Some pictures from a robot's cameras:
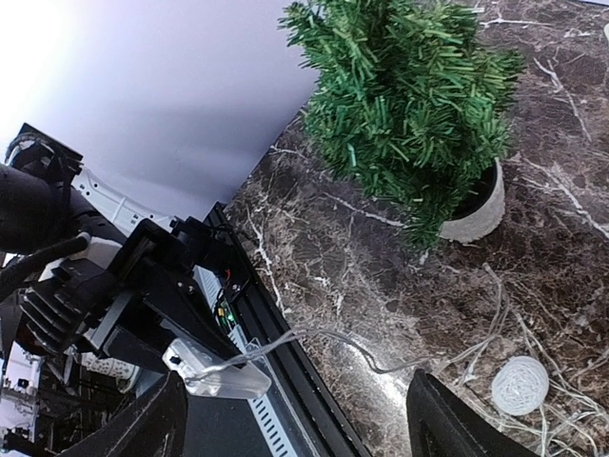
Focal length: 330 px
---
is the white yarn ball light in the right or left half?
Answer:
right
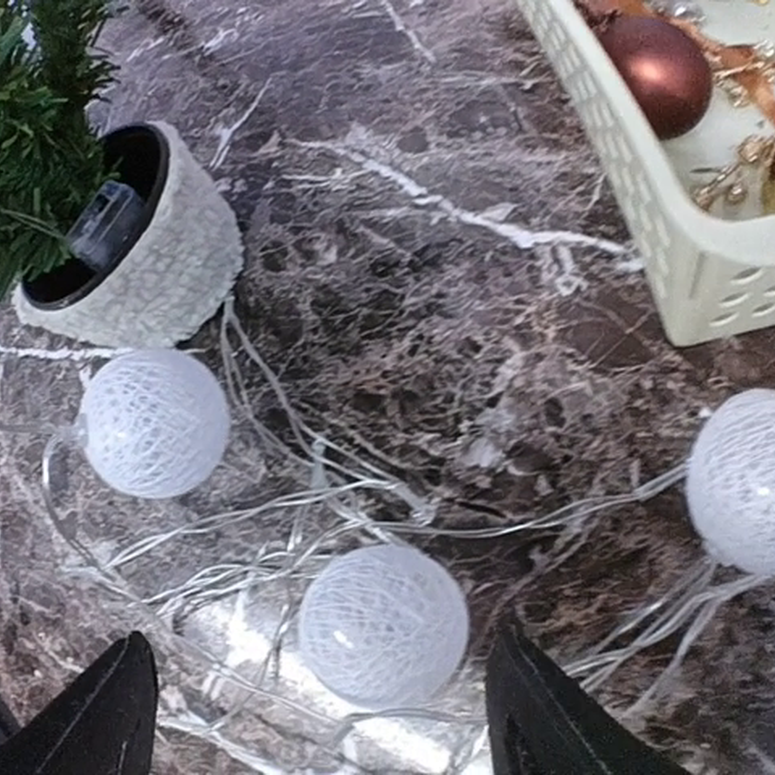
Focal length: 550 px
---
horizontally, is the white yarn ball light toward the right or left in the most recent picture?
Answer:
left
